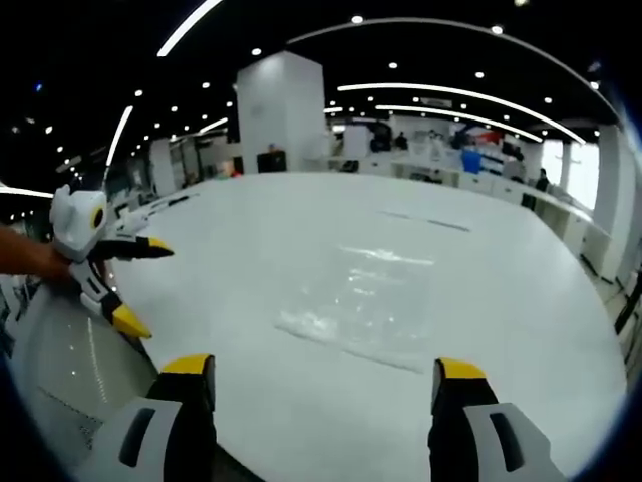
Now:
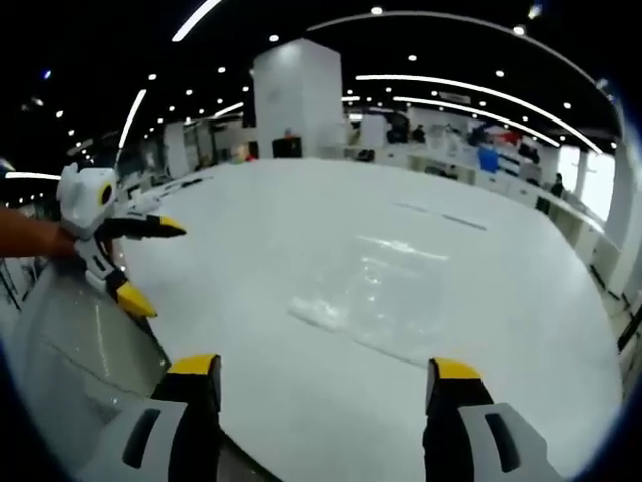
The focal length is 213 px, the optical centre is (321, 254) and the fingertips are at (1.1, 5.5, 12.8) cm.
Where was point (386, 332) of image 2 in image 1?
[375, 340]
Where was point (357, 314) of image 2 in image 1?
[345, 324]
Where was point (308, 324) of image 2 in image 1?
[296, 337]
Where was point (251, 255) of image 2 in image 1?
[237, 272]
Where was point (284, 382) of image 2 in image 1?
[274, 393]
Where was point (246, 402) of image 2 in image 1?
[238, 414]
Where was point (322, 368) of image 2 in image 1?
[312, 378]
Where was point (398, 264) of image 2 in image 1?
[385, 273]
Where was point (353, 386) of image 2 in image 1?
[344, 394]
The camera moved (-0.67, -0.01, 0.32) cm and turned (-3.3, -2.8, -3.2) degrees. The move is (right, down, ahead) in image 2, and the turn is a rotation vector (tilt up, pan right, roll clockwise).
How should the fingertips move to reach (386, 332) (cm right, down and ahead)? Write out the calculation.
Match in image 1: (375, 340)
Lens distortion: small
Corrected for the turn = (375, 340) rotated by (3.3, 2.8, 3.2) degrees = (380, 330)
Parallax in x = 380 - 386 = -6 px, too small to triangulate
Depth ≈ 20.8 cm
Right of the camera ≈ 6.9 cm
Down from the camera ≈ 8.3 cm
From the fingertips = (right, down, depth) - fingertips = (6.9, 8.3, 20.8) - (1.1, 5.5, 12.8) = (5.8, 2.8, 8.0) cm
Between the fingers? no
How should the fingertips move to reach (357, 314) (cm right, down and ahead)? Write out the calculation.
Match in image 1: (345, 324)
Lens distortion: small
Corrected for the turn = (345, 324) rotated by (3.3, 2.8, 3.2) degrees = (352, 313)
Parallax in x = 352 - 357 = -5 px, too small to triangulate
Depth ≈ 23.2 cm
Right of the camera ≈ 4.0 cm
Down from the camera ≈ 6.8 cm
From the fingertips = (right, down, depth) - fingertips = (4.0, 6.8, 23.2) - (1.1, 5.5, 12.8) = (2.9, 1.3, 10.4) cm
Between the fingers? no
